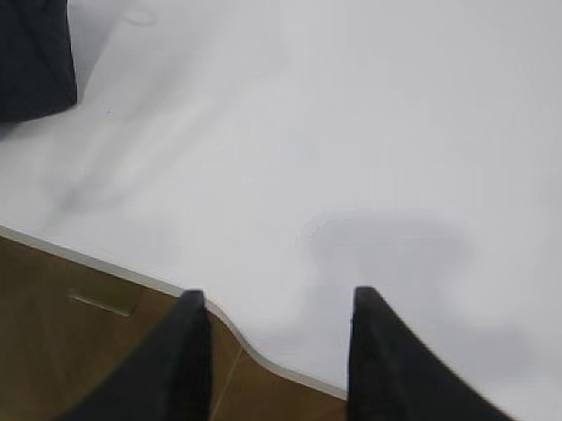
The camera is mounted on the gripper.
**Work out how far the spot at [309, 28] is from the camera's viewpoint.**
about 473 mm

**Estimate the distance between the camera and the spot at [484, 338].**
about 331 mm

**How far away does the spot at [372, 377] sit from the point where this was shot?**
about 95 mm

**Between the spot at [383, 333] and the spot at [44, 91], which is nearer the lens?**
the spot at [383, 333]

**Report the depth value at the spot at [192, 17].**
about 476 mm

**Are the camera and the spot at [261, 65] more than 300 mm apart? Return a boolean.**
true

